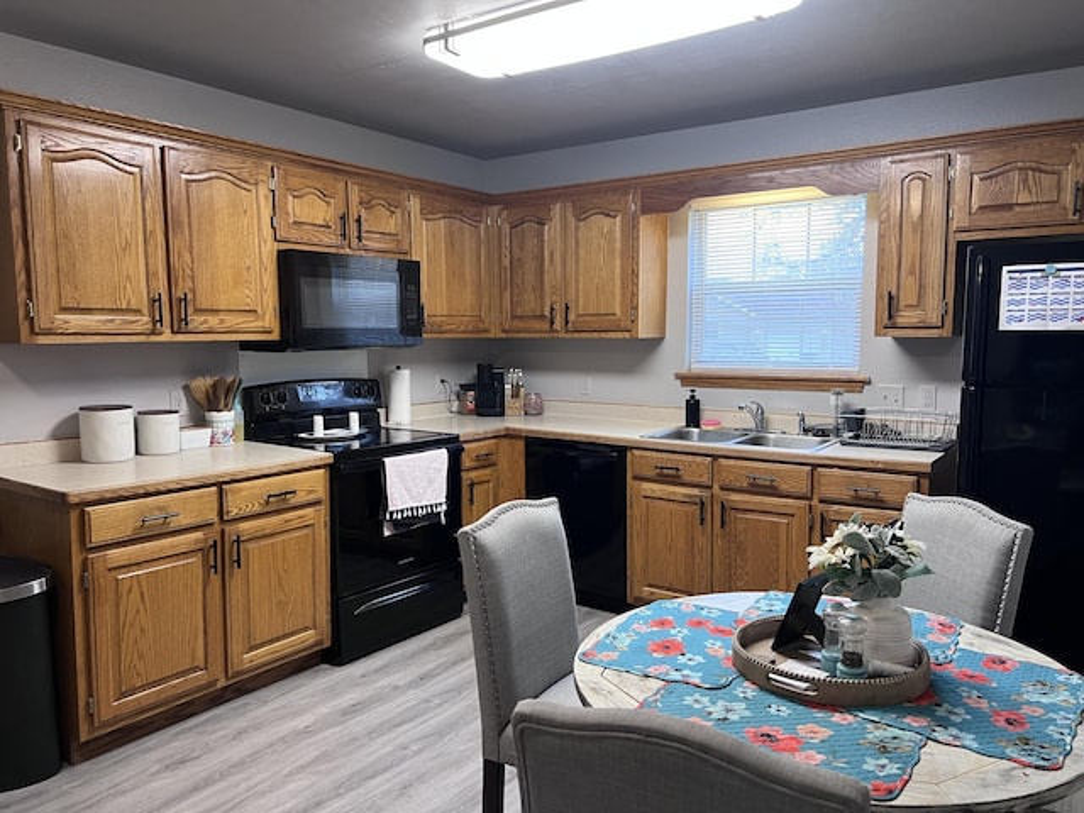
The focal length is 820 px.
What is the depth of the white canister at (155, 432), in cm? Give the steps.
Edges: (158, 409), (158, 455)
True size: about 18.1 cm
Size in the image = 455 - 409 = 46 px
Depth = focal length * true size / size in the image = 820 * 18.1 / 46 = 322.7 cm
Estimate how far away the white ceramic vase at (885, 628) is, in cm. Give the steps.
Edges: (886, 598), (886, 662)
True size: about 12.2 cm
Size in the image = 662 - 598 = 64 px
Depth = focal length * true size / size in the image = 820 * 12.2 / 64 = 156.3 cm
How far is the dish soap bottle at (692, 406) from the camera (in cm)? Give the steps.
Edges: (693, 389), (692, 428)
True size: about 20.3 cm
Size in the image = sqrt((693 - 692)^2 + (428 - 389)^2) = 39 px
Depth = focal length * true size / size in the image = 820 * 20.3 / 39 = 426.8 cm
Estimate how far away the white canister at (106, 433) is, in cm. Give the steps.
Edges: (106, 404), (106, 463)
True size: about 22.1 cm
Size in the image = 463 - 404 = 59 px
Depth = focal length * true size / size in the image = 820 * 22.1 / 59 = 307.2 cm
